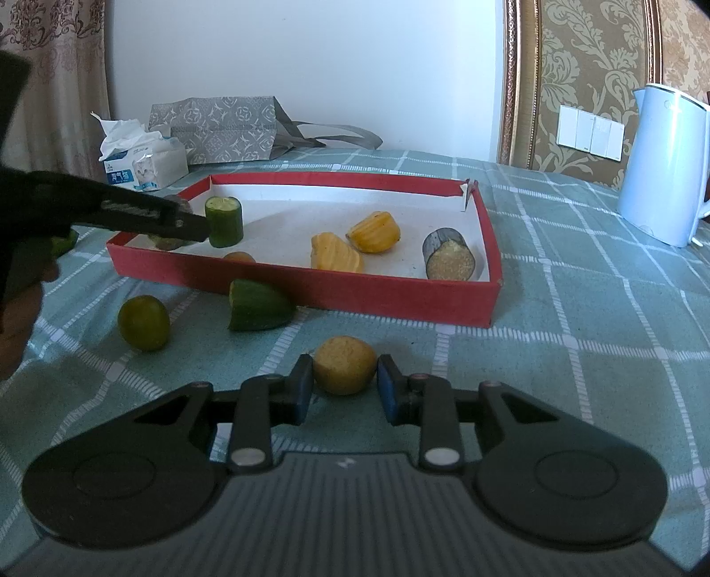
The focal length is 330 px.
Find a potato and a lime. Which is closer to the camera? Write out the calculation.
Potato: at (344, 363), depth ~ 13.5 cm
Lime: at (144, 321), depth ~ 17.2 cm
Comparison: 13.5 < 17.2
Closer: potato
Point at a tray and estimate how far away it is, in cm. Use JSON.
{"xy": [287, 207], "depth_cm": 35.8}
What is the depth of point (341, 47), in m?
0.654
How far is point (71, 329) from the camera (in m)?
0.194
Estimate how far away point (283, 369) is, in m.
0.176
